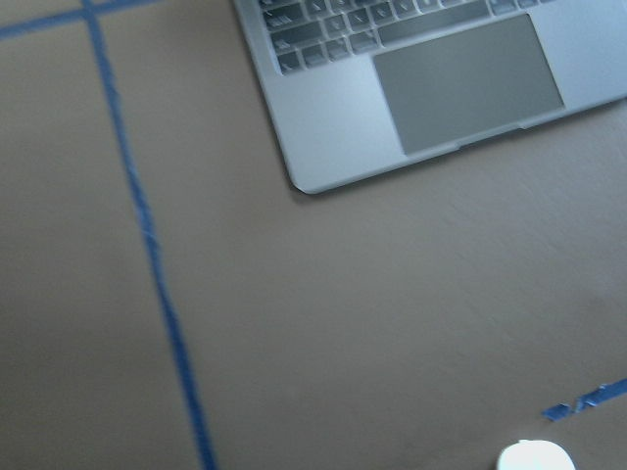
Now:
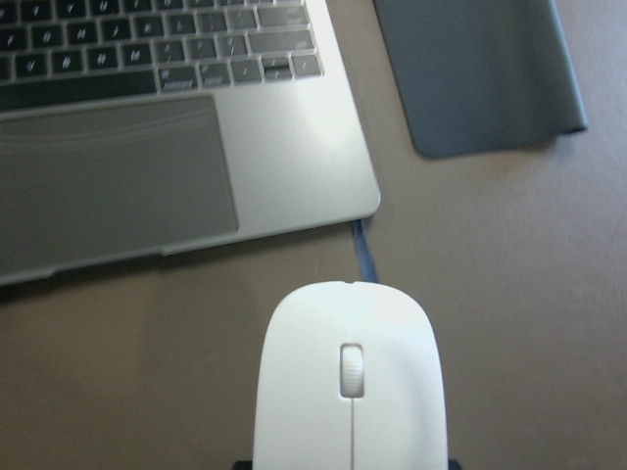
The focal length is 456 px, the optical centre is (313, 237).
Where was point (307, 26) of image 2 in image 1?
out of view
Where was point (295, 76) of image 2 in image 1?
out of view
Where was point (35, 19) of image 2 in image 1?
out of view
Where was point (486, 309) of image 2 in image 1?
out of view
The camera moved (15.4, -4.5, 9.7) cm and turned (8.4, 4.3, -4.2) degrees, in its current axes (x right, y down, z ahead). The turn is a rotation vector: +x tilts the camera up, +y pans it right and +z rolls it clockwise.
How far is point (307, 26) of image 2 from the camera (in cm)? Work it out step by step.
Same point in image 1: out of view, so can't triangulate
Estimated depth ~ 29.5 cm
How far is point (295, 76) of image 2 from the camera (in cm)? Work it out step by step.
Same point in image 1: out of view, so can't triangulate
Estimated depth ~ 28.1 cm
